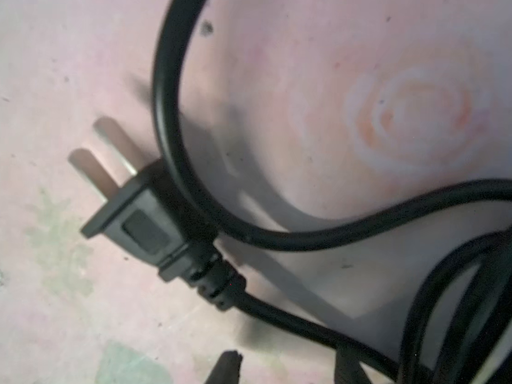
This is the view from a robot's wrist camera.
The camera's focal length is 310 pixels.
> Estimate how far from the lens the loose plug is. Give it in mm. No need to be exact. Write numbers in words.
Seventy-three millimetres.
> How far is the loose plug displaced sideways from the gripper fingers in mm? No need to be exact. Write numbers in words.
Thirty-two millimetres to the left.
